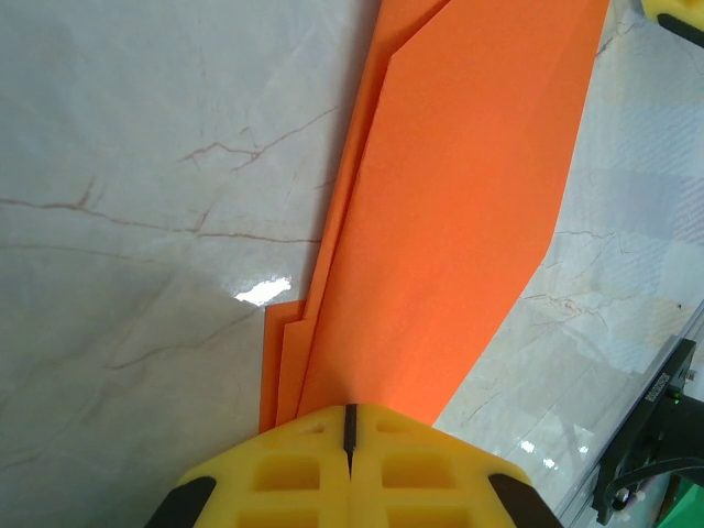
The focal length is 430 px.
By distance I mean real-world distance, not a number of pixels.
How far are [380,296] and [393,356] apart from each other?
1.7 centimetres

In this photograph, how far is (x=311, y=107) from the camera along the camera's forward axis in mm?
68

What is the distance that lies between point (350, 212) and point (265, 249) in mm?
17

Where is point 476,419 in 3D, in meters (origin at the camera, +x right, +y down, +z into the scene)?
(0.043, 0.050, 0.141)

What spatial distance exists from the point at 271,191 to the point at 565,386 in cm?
18.5

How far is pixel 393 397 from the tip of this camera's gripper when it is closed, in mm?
14

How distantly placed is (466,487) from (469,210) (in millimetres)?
64

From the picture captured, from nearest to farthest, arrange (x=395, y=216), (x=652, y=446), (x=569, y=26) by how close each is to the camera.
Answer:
1. (x=395, y=216)
2. (x=569, y=26)
3. (x=652, y=446)

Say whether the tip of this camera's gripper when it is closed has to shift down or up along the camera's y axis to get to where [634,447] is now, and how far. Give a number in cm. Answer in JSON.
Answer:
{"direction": "down", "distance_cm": 9.9}

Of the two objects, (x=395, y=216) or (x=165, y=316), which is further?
(x=395, y=216)

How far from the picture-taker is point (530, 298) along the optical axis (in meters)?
0.145

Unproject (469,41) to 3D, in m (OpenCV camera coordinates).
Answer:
(0.025, -0.045, 0.086)

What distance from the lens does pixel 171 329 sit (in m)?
0.062

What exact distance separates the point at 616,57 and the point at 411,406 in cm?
13.0

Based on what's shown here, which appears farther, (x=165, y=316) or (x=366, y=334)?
(x=366, y=334)

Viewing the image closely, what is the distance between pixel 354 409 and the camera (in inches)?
3.35

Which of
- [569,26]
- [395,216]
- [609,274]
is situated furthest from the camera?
[609,274]

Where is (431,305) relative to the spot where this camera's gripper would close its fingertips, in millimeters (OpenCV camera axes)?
(20, -26, 11)

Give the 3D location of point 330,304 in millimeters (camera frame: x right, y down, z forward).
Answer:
(-3, 7, 80)

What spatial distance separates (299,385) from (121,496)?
3.3 cm

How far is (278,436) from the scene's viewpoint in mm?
75

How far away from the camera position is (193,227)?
0.198 feet

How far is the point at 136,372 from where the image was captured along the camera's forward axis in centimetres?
6.0

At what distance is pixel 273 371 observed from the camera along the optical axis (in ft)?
0.253

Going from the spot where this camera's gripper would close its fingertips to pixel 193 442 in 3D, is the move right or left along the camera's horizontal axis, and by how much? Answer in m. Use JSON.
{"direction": "left", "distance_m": 0.026}

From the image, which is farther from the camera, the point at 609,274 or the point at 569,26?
the point at 609,274

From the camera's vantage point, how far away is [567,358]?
18.8cm
